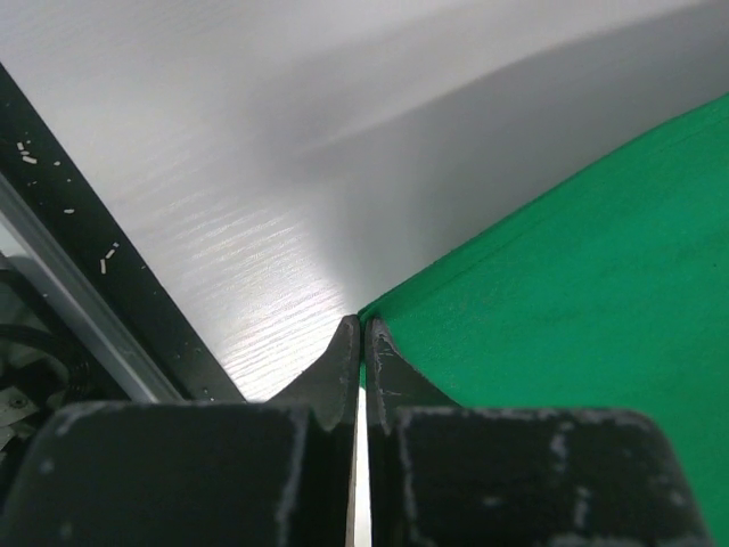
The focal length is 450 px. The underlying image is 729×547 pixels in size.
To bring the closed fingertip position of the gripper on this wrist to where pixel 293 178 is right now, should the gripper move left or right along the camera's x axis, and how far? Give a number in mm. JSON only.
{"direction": "left", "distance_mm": 28}

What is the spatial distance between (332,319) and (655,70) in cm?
20.4

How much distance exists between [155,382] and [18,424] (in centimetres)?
6.3

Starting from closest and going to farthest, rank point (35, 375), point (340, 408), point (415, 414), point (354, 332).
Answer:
point (415, 414) → point (340, 408) → point (354, 332) → point (35, 375)

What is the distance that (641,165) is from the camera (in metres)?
0.191

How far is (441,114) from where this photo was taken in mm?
202

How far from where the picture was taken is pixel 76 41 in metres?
0.170

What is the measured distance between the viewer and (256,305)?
21.3cm

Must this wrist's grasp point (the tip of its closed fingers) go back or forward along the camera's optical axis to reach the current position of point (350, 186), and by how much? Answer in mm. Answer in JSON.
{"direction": "forward", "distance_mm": 55}

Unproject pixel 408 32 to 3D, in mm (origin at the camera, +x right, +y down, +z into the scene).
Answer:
(21, -109, 189)

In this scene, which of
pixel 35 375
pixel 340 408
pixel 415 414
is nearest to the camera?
pixel 415 414

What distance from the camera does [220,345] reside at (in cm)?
21.8

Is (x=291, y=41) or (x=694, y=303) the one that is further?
(x=694, y=303)

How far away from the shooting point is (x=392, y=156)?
20.4cm

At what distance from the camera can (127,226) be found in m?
0.193

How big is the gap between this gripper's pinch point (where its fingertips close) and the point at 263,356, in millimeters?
89

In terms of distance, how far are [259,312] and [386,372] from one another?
12.9 cm

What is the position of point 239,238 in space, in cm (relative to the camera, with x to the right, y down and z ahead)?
(-5.5, -2.0, 20.3)

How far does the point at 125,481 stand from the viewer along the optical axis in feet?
0.101

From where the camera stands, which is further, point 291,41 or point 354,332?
point 291,41

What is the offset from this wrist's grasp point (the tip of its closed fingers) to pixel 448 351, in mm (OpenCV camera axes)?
(45, 16, 66)

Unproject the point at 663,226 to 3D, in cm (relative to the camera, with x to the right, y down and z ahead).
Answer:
(14.1, -2.6, 20.0)

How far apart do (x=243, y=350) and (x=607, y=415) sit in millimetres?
204

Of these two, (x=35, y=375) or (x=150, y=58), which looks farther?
(x=35, y=375)

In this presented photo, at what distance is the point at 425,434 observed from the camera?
33 mm

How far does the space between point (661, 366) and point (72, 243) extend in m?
0.299

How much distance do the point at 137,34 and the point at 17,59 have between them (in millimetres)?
45
